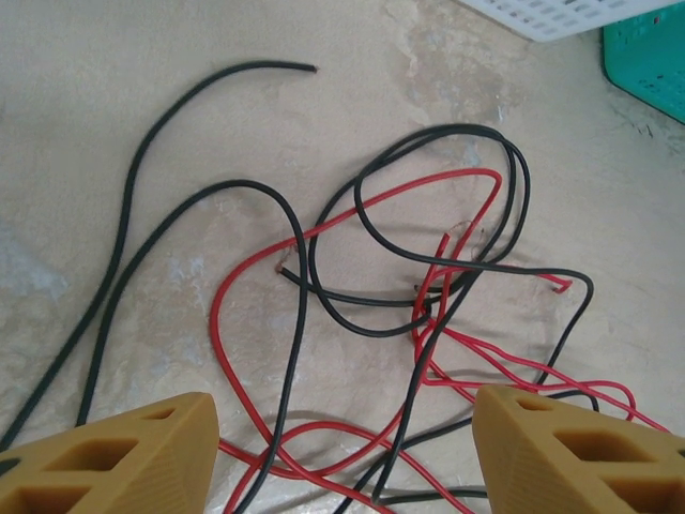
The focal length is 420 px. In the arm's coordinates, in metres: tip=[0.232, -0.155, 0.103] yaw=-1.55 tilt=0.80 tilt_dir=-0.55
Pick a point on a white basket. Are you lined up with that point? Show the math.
White basket: pixel (541, 20)
Spot straight below the gripper: (237, 374)
Offset right in the image ≈ 0.169 m
Offset up in the image ≈ 0.208 m
Image right, in the arm's axes = (cos(yaw), sin(yaw)) = (cos(-1.55), sin(-1.55)) = (0.021, -1.000)
Image up, in the arm's axes = (-sin(yaw), cos(yaw)) = (1.000, 0.021)
Move = offset right * image right + offset up * image up = 0.169 * (0.021, -1.000) + 0.208 * (1.000, 0.021) = (0.212, -0.165) m
New position = tip + move = (0.232, -0.155) + (0.212, -0.165) = (0.444, -0.320) m
Length of the move = sqrt(0.212^2 + (-0.165)^2) = 0.269 m
Lined up (within 0.02 m)? 0.269 >= 0.02, so no
